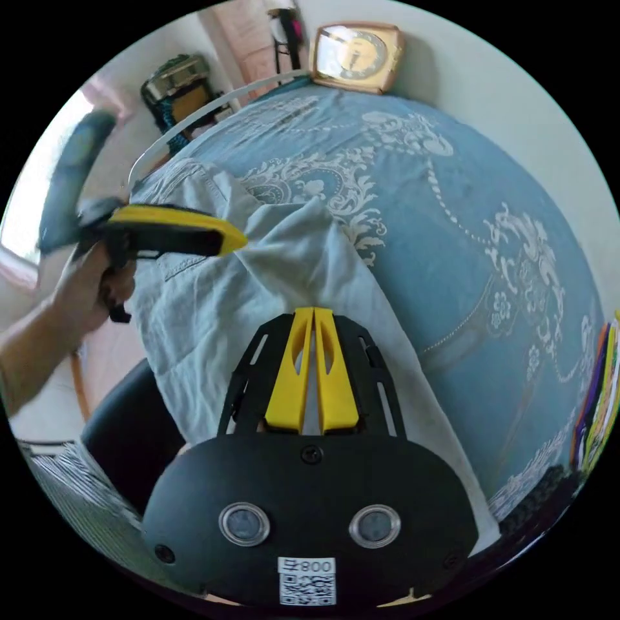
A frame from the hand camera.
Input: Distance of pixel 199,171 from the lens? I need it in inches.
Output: 10.4
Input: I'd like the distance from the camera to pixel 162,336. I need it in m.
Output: 0.240
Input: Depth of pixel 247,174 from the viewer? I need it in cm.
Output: 31.8
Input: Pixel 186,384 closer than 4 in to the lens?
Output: No
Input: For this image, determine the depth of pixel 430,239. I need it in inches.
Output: 9.1
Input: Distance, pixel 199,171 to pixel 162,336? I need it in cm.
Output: 33.9
